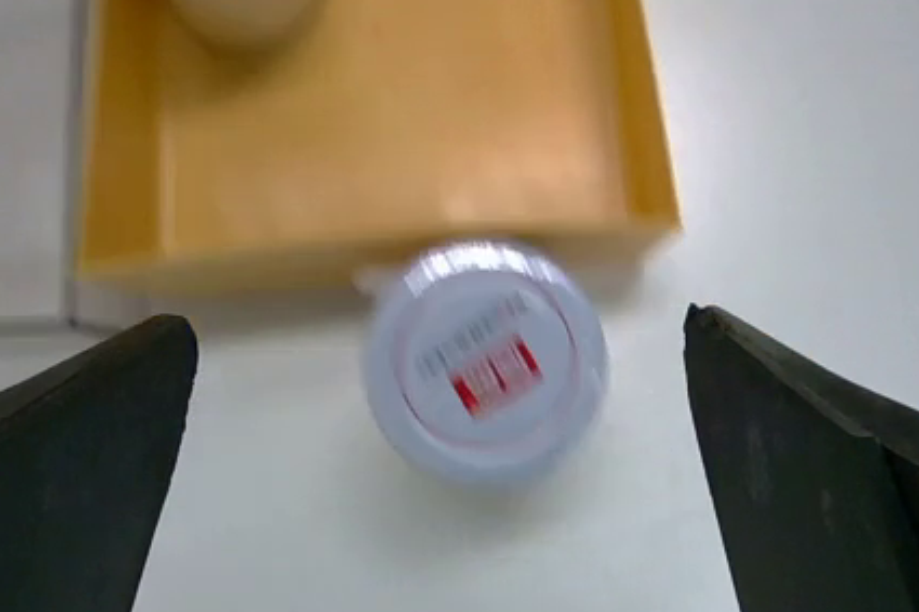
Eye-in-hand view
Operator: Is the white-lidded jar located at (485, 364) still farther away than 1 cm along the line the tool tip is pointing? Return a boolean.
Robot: True
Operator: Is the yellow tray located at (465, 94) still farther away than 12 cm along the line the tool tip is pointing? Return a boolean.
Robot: True
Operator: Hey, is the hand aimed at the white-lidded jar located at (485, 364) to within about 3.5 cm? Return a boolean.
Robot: False
